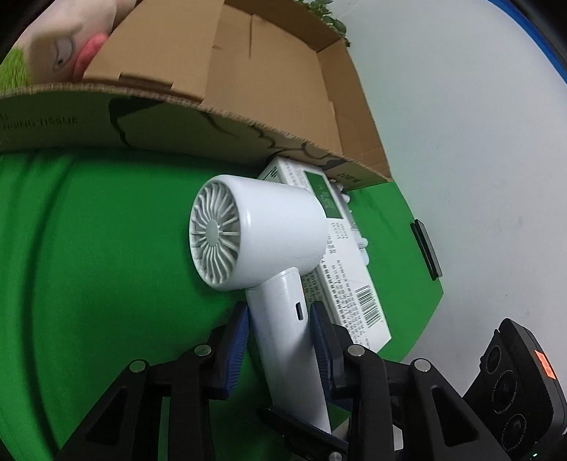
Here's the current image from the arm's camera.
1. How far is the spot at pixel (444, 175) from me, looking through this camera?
approximately 23.3 in
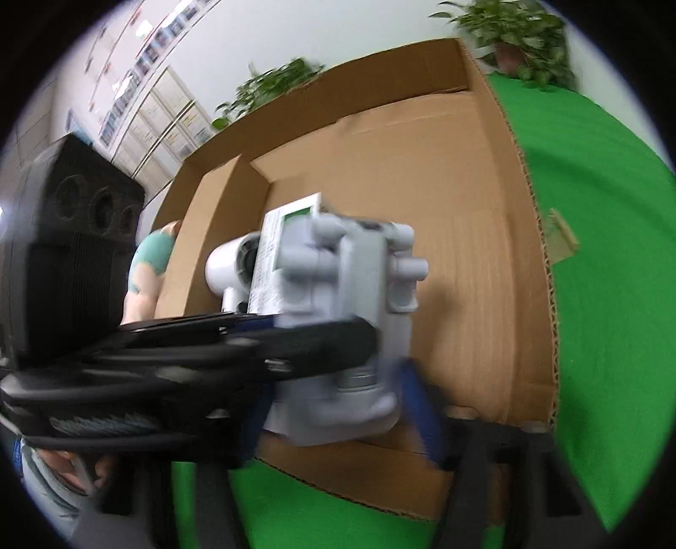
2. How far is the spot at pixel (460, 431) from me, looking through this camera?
approximately 2.9 in
